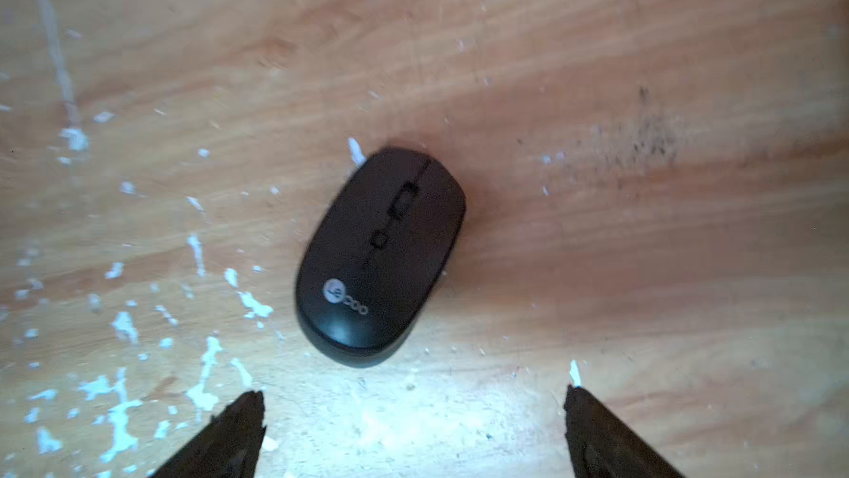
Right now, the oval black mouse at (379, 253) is 6 centimetres from the gripper tips.
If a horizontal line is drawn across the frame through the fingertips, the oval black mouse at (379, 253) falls above it.
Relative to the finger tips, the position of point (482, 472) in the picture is lower.
